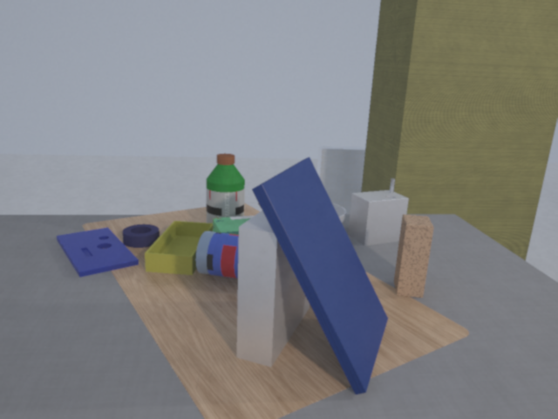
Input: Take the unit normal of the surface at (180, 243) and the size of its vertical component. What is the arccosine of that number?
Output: 0 deg
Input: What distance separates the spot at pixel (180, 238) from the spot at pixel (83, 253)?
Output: 15 cm
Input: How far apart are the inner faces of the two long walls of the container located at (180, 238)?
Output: 6 cm
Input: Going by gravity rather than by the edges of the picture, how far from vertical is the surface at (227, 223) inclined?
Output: 90 deg
